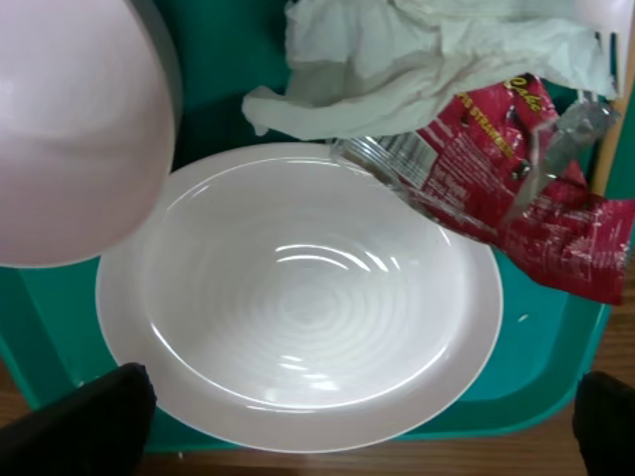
> Which way should the camera turn, left or right, for the white bowl located at column 52, row 118 to still be visible after whatever is at the centre of the current view has left the frame?
[1] right
[2] left
2
> If the goal is to get the red snack wrapper located at column 460, row 162 farther from the photo's vertical midline, should I tap its left or right side?
[1] right
[2] left
2
